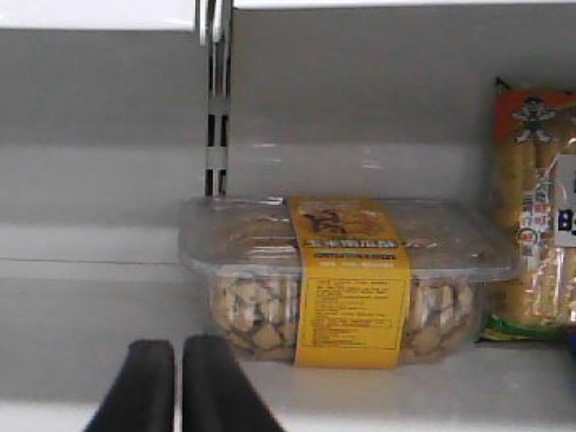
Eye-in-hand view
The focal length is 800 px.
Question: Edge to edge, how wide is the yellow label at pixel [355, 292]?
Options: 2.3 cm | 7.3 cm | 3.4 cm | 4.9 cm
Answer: 7.3 cm

